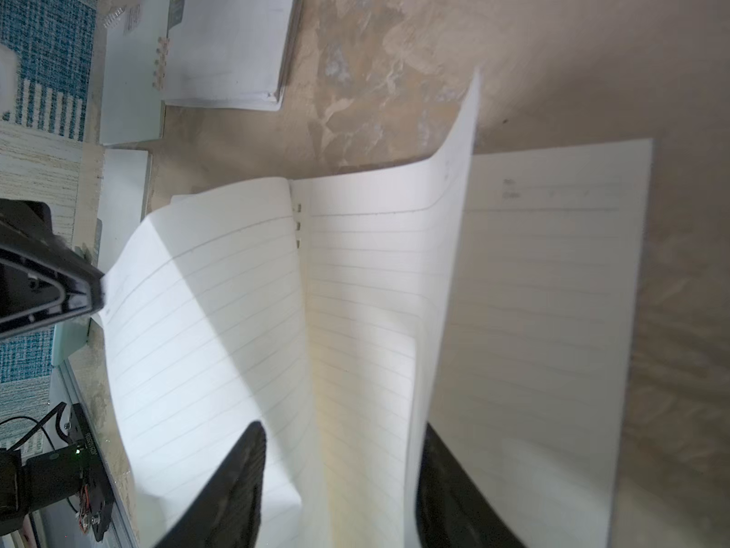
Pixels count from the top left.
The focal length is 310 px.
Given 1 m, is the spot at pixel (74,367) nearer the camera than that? Yes
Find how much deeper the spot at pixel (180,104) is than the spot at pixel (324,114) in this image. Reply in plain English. by 0.097 m
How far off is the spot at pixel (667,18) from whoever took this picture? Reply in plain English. It's about 0.099 m away.
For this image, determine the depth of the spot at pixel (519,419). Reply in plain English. The depth is 0.119 m.
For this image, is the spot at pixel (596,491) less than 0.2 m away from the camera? Yes
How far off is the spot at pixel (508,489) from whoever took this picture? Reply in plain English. Close to 0.121 m.
